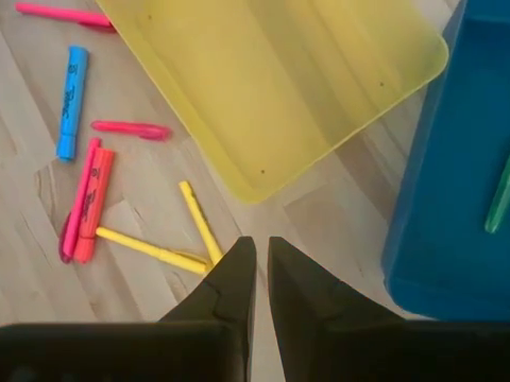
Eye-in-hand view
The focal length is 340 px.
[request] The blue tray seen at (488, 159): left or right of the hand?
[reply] right
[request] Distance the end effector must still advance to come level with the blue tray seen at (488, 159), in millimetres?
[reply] 185 millimetres
